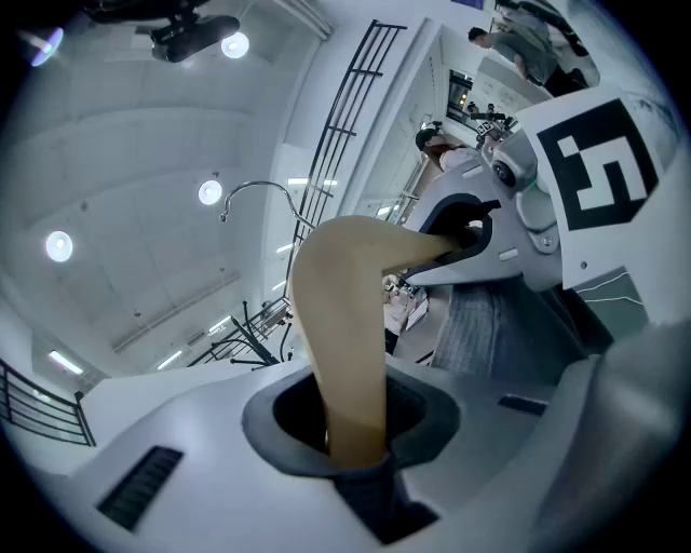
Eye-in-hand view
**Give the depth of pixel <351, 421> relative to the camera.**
approximately 2.9 inches

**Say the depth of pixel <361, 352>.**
approximately 3.0 inches

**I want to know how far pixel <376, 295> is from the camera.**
approximately 3.4 inches

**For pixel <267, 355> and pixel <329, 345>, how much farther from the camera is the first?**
approximately 24.7 inches

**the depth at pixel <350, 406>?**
approximately 2.9 inches

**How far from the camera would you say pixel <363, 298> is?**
approximately 3.4 inches

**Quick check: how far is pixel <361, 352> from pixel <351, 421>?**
approximately 1.7 inches

